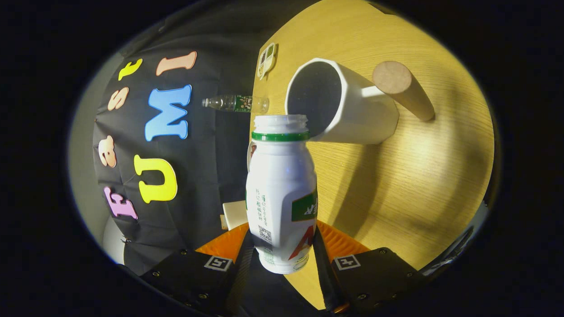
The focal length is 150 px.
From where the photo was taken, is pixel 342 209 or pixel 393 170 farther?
pixel 342 209

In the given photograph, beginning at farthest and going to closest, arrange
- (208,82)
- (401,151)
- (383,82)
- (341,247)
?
(208,82)
(401,151)
(341,247)
(383,82)

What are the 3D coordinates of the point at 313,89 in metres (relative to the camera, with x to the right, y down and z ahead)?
(0.032, -0.083, 0.136)

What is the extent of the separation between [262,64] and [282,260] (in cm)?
69.1

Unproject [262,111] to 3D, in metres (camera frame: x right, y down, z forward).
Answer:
(-0.067, -0.186, 0.488)

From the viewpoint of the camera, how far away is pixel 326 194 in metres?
0.226

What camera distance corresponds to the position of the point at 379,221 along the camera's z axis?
136 millimetres

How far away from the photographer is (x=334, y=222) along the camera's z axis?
0.205m

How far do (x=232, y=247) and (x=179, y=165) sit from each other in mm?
774

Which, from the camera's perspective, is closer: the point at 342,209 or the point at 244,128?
the point at 342,209

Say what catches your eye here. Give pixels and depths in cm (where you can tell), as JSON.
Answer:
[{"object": "wooden table", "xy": [425, 177]}, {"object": "white cup", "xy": [342, 103], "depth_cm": 7.3}, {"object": "clear plastic bottle", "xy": [234, 103]}]

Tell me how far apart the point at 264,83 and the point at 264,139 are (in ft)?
1.864

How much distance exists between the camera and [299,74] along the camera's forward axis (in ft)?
0.399

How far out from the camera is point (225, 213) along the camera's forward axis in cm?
48.1

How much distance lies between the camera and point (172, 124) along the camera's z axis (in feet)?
2.039

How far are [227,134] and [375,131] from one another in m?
0.747

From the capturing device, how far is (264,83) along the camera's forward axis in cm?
53.3

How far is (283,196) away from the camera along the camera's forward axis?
3.27 inches
